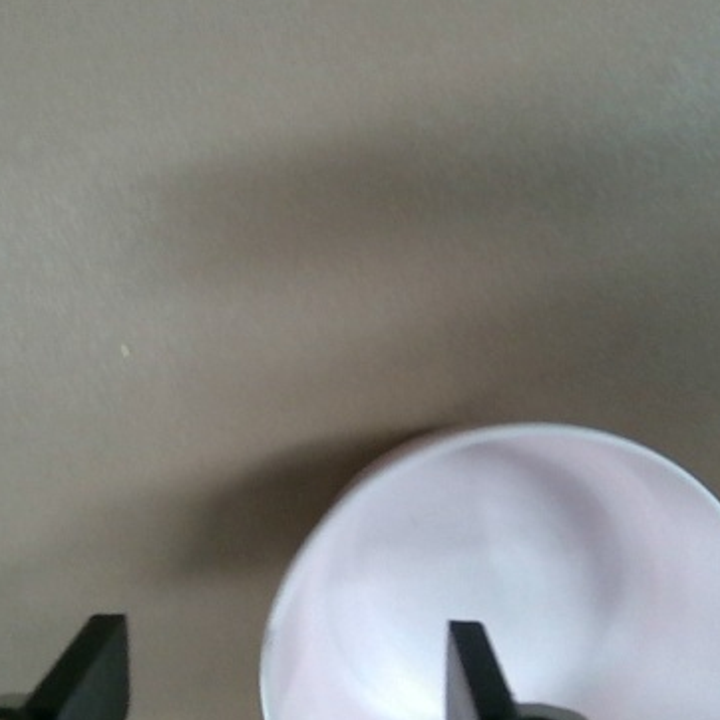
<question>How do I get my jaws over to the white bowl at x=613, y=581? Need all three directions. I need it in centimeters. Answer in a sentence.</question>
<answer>In the end effector's own frame, reaching the white bowl at x=613, y=581 takes a move of 8.4 cm to the right, 0.8 cm up and 4.0 cm forward.</answer>
